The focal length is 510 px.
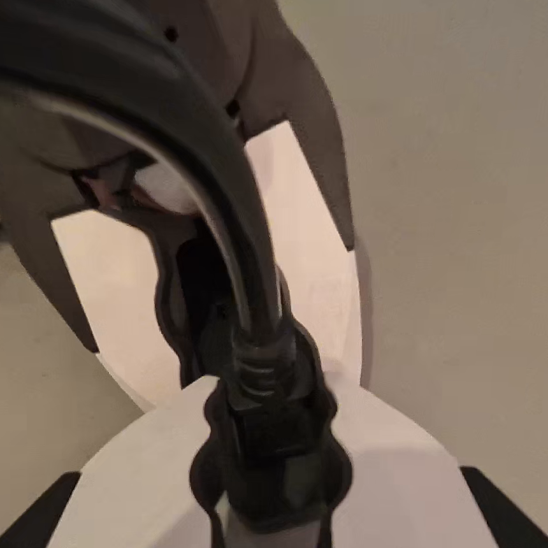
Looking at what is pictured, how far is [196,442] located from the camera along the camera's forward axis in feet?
0.314

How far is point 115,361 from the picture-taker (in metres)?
0.161

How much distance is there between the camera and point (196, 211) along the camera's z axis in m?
0.193

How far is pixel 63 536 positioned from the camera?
0.073 m

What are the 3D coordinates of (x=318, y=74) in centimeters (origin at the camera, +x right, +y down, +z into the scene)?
(1.2, -5.1, 15.9)

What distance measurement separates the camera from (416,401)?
0.183 metres

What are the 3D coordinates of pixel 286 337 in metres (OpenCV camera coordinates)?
(0.003, 0.015, 0.111)

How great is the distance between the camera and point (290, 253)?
0.160 metres

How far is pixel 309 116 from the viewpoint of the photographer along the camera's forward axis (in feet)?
0.523

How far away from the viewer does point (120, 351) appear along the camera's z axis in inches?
6.32

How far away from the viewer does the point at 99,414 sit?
20.1 centimetres
